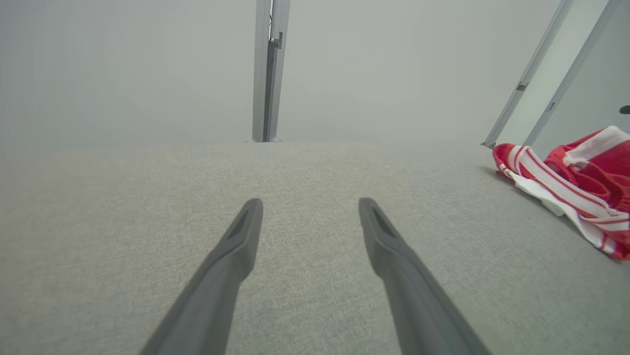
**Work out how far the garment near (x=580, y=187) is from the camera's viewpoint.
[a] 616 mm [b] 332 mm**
[b] 332 mm

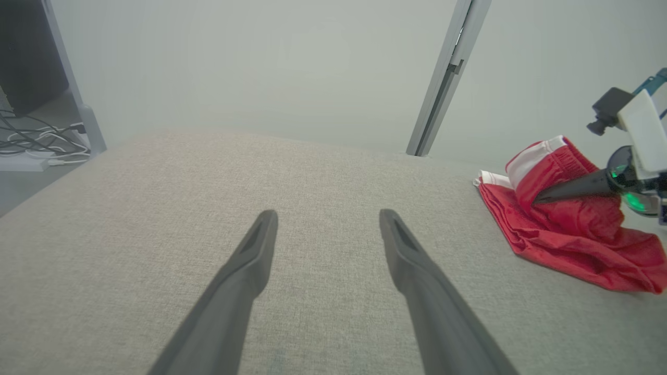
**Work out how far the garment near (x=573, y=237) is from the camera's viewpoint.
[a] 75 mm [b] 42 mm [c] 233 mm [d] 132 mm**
[c] 233 mm

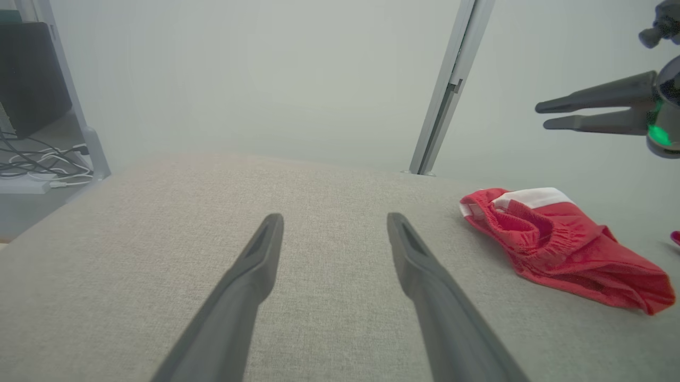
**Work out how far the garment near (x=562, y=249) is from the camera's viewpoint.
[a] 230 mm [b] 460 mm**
[a] 230 mm

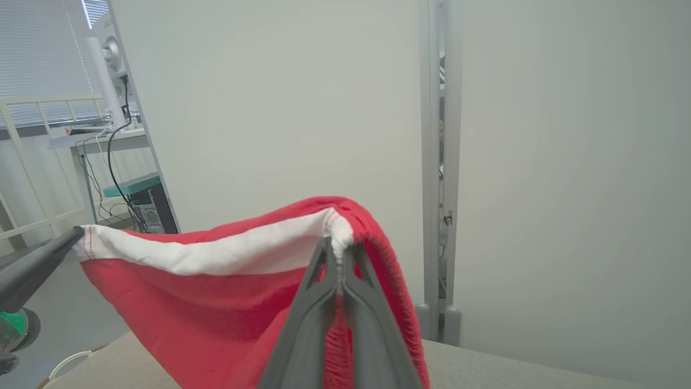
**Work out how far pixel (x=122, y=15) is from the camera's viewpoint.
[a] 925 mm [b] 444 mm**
[a] 925 mm

